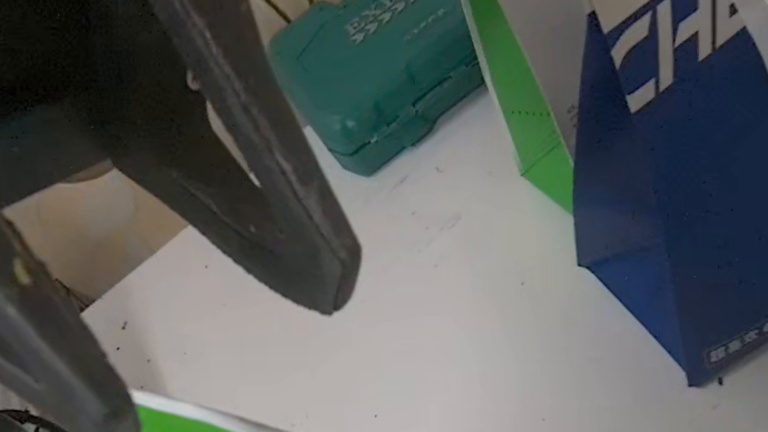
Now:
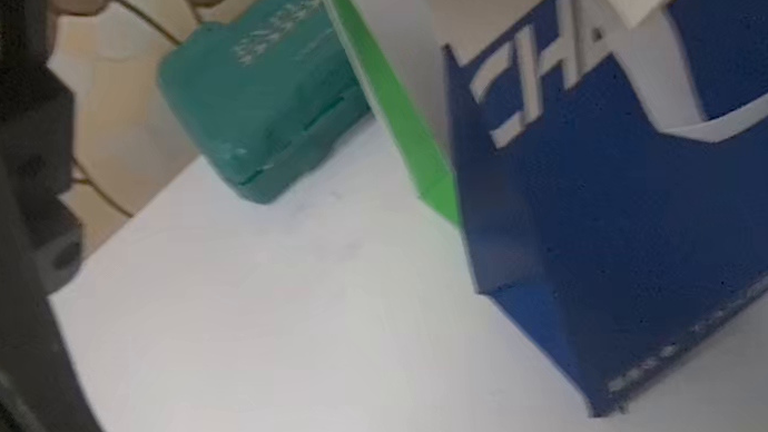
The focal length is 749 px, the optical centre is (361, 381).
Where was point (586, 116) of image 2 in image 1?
[714, 88]
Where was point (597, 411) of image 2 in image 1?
[694, 381]
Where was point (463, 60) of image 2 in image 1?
[606, 27]
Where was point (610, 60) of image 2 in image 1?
[743, 35]
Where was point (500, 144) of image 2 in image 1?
[633, 108]
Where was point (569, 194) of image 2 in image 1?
[691, 163]
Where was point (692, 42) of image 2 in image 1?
out of view
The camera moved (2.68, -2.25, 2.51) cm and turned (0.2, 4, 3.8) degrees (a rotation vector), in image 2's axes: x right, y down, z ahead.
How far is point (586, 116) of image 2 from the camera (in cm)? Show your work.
Same point in image 1: (714, 88)
Lens distortion: small, but non-square pixels can throw off triangulation
Estimated depth ≈ 28.0 cm
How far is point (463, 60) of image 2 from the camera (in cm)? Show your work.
Same point in image 1: (606, 27)
Lens distortion: small, but non-square pixels can throw off triangulation
Estimated depth ≈ 25.4 cm
